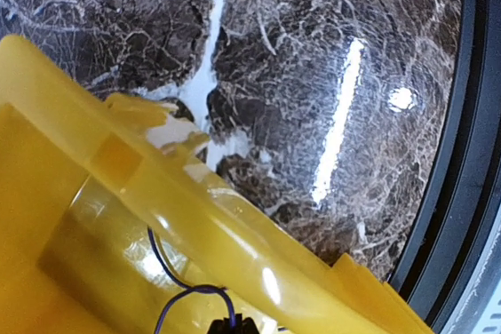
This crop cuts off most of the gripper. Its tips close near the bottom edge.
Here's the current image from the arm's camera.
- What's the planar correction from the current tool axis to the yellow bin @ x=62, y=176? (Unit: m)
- left by 0.059 m, up by 0.046 m
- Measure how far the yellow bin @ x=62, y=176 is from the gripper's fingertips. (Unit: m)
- 0.078 m
